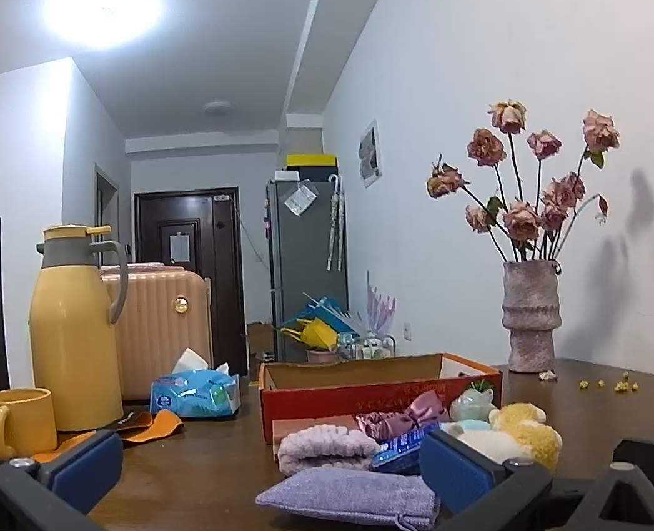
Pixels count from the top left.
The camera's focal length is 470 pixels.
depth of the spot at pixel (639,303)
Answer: 33.1 inches
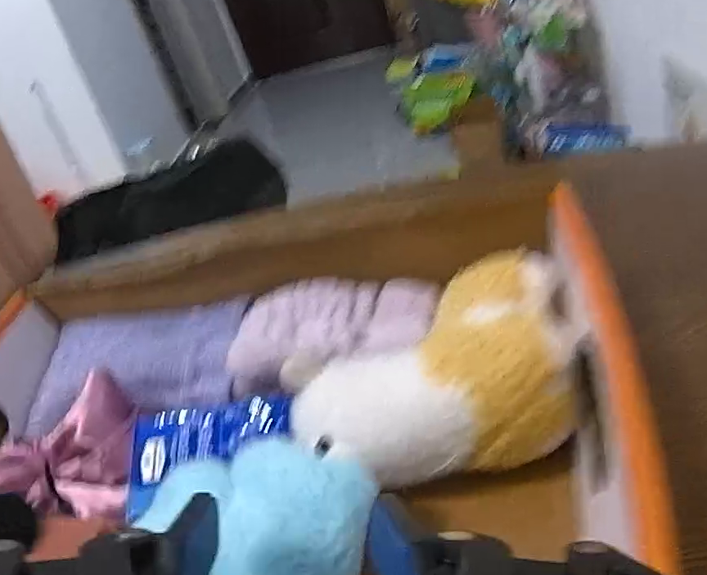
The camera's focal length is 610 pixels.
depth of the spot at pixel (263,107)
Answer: 154.4 inches
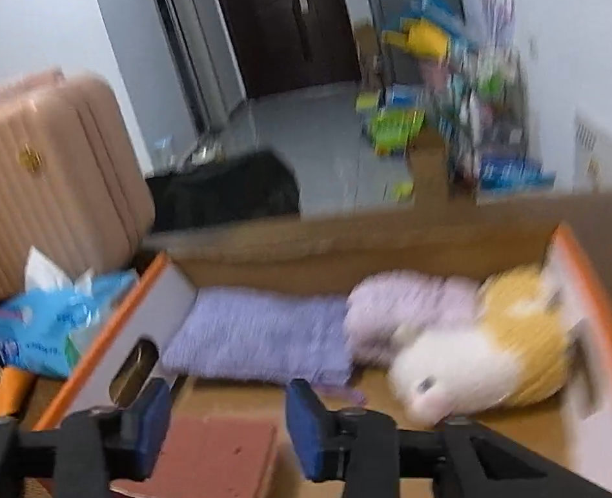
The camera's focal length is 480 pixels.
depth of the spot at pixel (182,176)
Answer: 46.0 inches
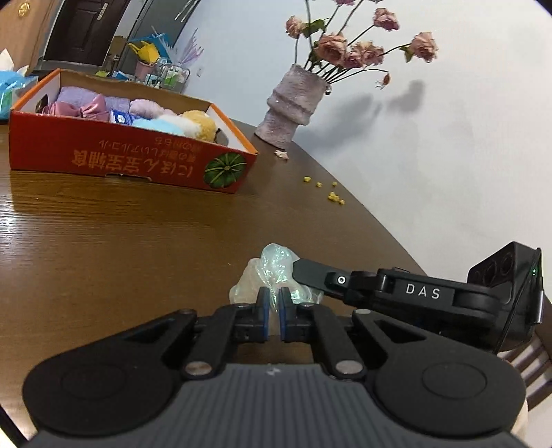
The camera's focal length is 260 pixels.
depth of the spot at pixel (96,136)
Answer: 8.1 inches
